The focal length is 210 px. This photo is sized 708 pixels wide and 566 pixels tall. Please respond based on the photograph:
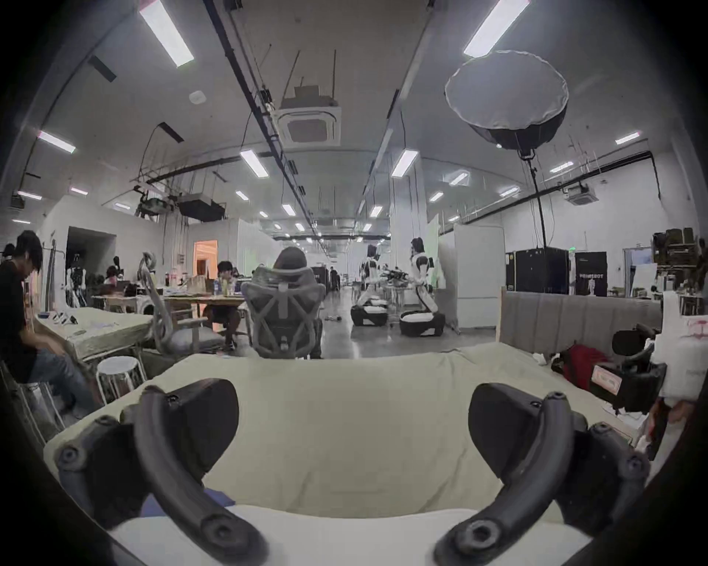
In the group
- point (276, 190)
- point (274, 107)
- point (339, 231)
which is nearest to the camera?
point (274, 107)

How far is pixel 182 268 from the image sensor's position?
5.678 metres

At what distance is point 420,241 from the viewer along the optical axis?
10.474ft

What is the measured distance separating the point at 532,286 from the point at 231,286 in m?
5.083

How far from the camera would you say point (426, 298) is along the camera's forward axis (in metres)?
3.175

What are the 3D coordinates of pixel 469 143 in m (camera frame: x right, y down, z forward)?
(3.368, -4.129, 4.676)

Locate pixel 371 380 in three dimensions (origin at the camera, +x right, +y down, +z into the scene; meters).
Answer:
(0.072, 0.420, 0.852)

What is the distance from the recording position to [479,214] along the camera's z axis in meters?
7.354

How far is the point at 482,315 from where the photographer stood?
3062mm

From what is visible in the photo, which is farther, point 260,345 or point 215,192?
point 215,192

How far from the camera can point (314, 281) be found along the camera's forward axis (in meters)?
1.263

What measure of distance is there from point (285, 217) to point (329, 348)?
21.797ft

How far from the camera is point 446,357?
1059 mm

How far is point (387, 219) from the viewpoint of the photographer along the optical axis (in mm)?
7603

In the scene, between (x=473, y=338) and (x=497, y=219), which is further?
(x=497, y=219)

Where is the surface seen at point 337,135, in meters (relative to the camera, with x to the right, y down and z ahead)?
(-0.273, -2.415, 2.872)

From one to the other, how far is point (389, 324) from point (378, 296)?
26.34 inches

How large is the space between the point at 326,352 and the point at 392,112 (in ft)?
15.103

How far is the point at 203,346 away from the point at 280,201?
23.574ft

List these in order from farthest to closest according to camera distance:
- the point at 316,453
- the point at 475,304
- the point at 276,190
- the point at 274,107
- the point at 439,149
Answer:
the point at 276,190 → the point at 439,149 → the point at 475,304 → the point at 274,107 → the point at 316,453

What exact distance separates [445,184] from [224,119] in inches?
280.41

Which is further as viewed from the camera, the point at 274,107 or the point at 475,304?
the point at 475,304

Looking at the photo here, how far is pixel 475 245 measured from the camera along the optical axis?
3030 mm
